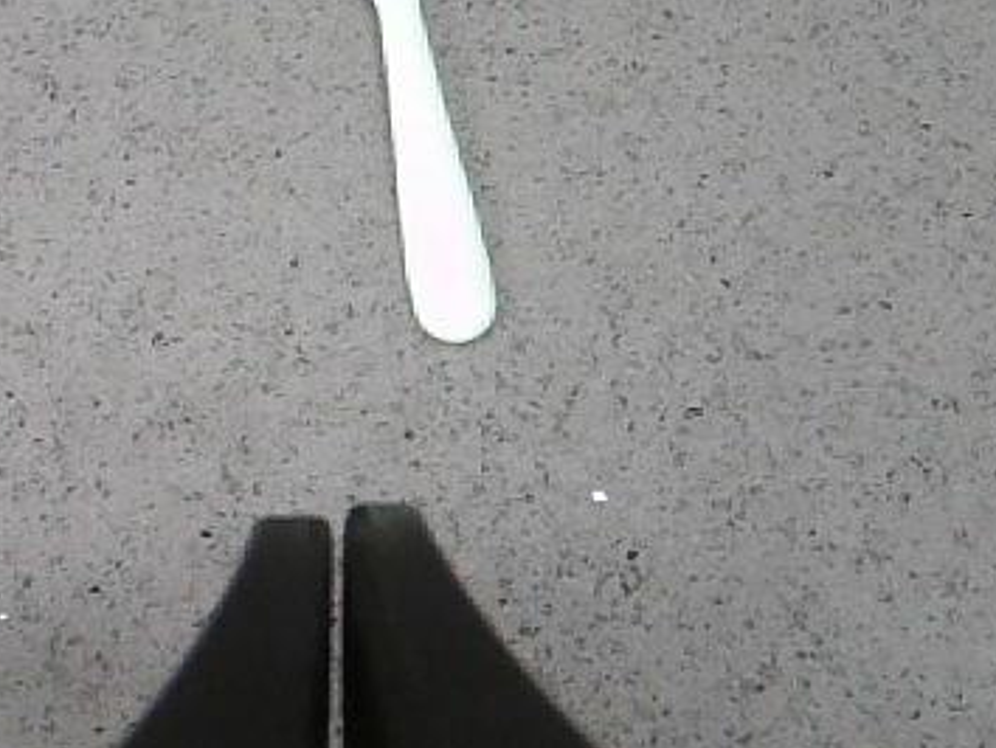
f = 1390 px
Along the gripper's forward direction, how far do the fingertips have left to the spoon near (x=415, y=125) in millimeters?
Answer:
255mm
how much left or right till im lined up with the spoon near (x=415, y=125)
I need it in millimeters.
Answer:
right by 27mm
